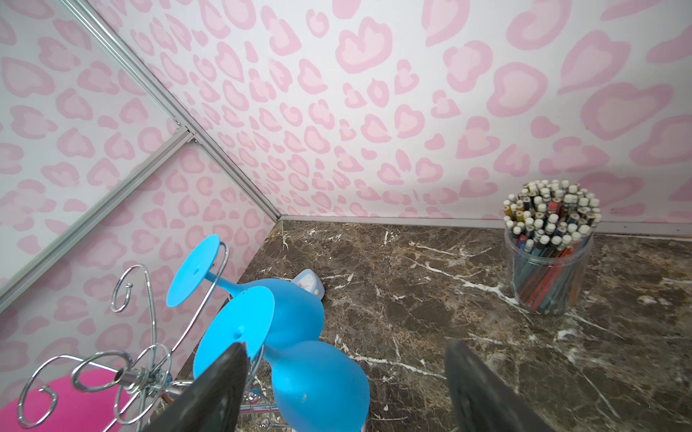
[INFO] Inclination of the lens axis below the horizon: 38°
